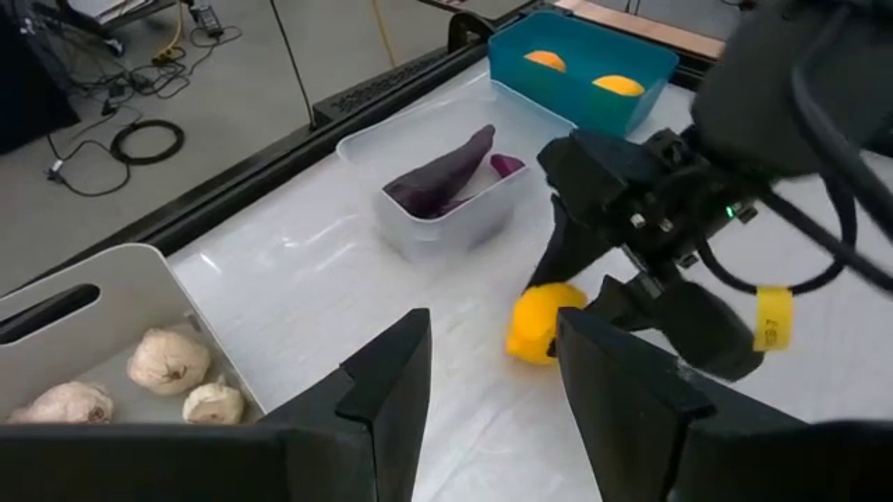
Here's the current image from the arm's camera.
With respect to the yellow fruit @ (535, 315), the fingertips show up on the left side of the frame.
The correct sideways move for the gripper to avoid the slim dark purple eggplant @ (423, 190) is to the right.
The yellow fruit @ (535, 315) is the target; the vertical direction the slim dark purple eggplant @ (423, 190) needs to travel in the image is down.
